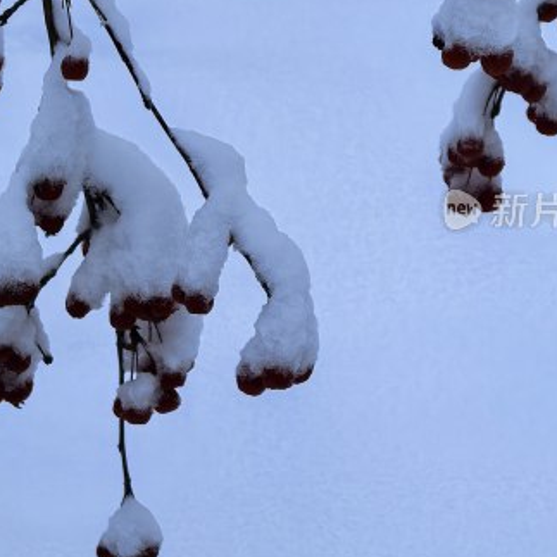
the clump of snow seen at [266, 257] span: 11 centimeters
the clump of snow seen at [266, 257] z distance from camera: 97 centimeters
